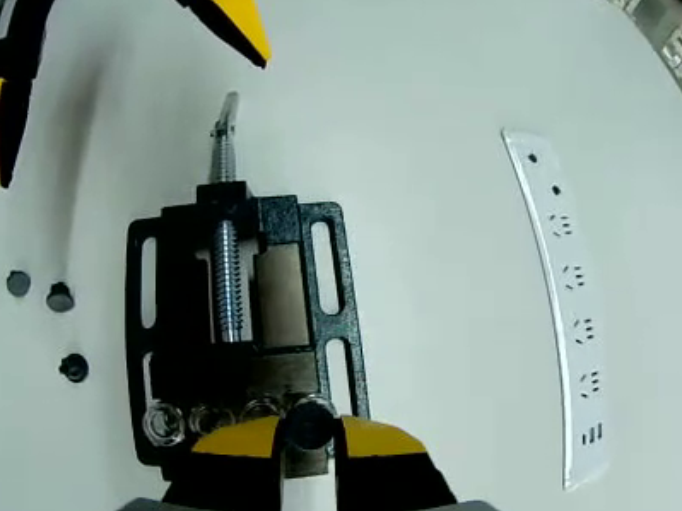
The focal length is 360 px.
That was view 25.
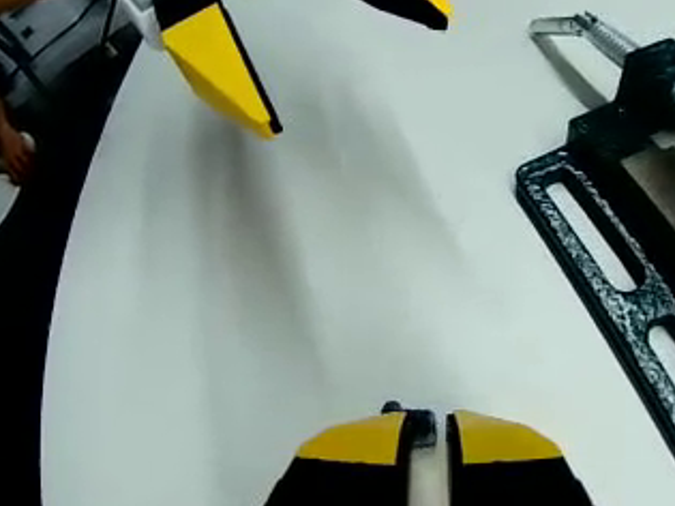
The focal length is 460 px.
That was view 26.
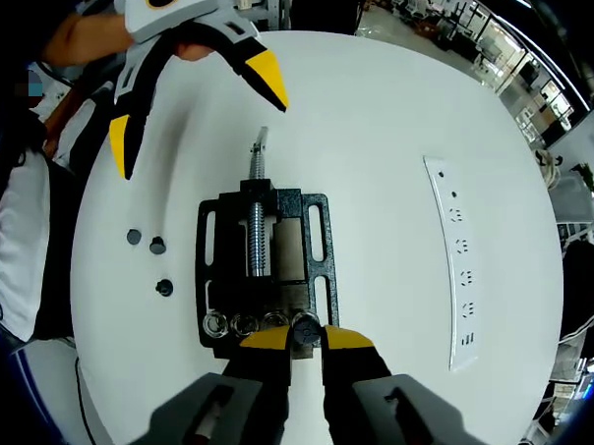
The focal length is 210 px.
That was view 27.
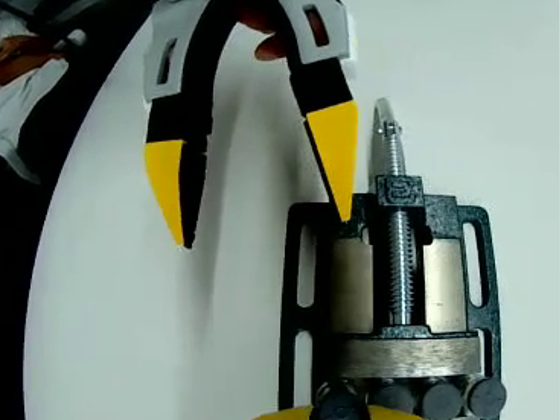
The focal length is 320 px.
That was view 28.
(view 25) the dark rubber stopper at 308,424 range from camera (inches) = 4.7
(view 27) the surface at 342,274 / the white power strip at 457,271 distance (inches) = 6.1
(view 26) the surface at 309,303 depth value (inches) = 7.3
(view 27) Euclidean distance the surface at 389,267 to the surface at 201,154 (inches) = 10.2
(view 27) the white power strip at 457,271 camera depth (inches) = 7.7
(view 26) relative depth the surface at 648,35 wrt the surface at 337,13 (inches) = -5.3
